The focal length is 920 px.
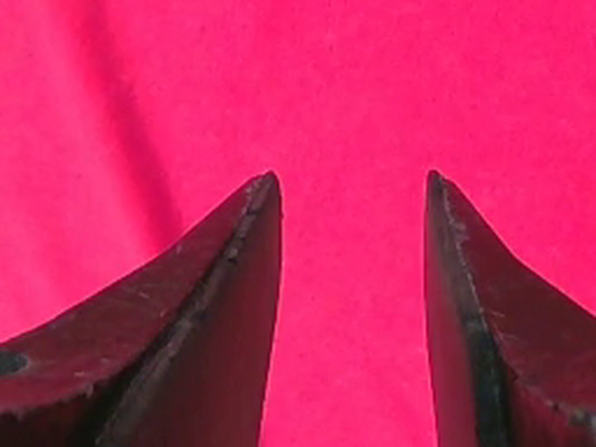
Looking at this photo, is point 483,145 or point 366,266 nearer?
point 483,145

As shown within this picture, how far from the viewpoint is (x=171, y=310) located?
0.311 ft

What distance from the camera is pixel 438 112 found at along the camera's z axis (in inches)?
8.86

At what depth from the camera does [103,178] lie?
0.932ft

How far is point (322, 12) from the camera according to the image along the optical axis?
0.232 metres

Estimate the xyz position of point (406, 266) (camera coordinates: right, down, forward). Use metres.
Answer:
(0.029, 0.011, 0.243)

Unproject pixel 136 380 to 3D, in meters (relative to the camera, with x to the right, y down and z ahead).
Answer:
(-0.013, 0.012, 0.077)

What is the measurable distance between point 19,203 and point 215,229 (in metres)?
0.198

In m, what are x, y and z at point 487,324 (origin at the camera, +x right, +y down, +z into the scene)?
(0.018, 0.009, 0.088)

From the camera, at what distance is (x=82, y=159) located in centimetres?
28.6

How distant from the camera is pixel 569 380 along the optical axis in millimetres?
72

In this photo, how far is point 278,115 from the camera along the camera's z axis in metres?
0.248

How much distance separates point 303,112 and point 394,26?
0.036 meters

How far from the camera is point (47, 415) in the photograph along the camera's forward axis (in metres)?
0.057

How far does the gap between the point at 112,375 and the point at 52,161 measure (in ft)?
0.747

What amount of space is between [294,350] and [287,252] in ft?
0.095

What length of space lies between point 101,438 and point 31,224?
24.9 cm

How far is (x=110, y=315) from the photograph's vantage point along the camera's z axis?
0.094 meters

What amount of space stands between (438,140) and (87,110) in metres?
0.112
